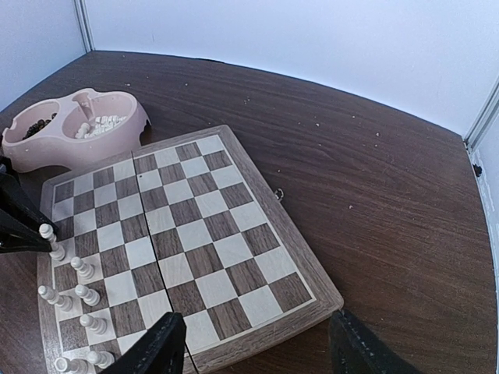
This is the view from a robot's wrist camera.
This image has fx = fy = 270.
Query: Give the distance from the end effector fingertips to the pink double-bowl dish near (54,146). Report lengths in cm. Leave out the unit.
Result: 40.1
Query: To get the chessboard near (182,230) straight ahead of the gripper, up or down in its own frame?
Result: down
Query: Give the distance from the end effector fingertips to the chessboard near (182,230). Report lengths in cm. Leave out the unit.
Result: 18.5
